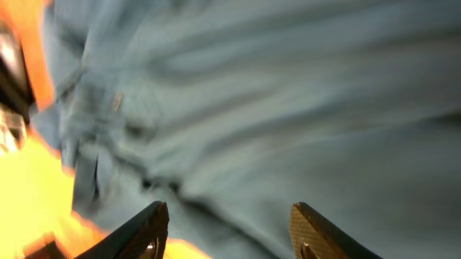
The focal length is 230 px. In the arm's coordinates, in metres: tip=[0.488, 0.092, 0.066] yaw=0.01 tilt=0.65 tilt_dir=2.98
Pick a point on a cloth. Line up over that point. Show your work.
Cloth: pixel (243, 107)
Spot straight below the gripper: (295, 155)
Error right in the image ≈ -0.041 m
Error up in the image ≈ 0.025 m
Image right, in the arm's axes = (cos(yaw), sin(yaw)) = (cos(0.01), sin(0.01)) = (1.000, 0.010)
Image up, in the arm's axes = (-sin(yaw), cos(yaw)) = (-0.010, 1.000)
Move = error right × image right + error up × image up = -0.041 × (1.000, 0.010) + 0.025 × (-0.010, 1.000) = (-0.041, 0.025) m
New position = tip + move = (0.488, 0.092) + (-0.041, 0.025) = (0.447, 0.117) m
Distance to move = √((-0.041)² + 0.025²) = 0.048 m
Lined up to begin with (within 0.02 m)? 0.048 ≥ 0.02, so no
